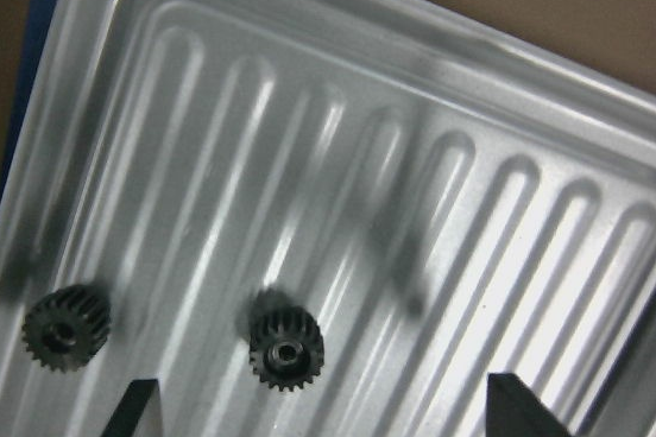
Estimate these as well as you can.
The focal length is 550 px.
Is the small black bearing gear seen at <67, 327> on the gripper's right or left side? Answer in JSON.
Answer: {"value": "left"}
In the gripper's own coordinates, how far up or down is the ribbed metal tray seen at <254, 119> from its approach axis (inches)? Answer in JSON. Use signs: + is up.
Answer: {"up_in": 3.1}
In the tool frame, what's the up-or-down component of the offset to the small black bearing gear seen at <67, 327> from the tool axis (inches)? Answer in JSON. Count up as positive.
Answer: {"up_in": 0.8}
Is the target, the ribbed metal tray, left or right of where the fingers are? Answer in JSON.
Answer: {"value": "left"}
